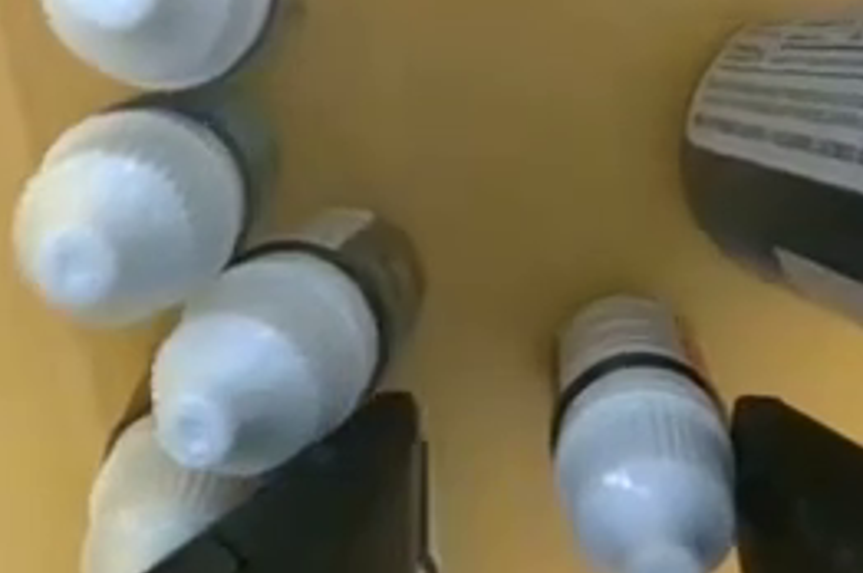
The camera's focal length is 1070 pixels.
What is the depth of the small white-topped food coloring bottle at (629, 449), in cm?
9.7
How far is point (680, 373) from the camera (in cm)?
10.5
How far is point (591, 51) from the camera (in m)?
0.129
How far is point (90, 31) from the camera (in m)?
0.083
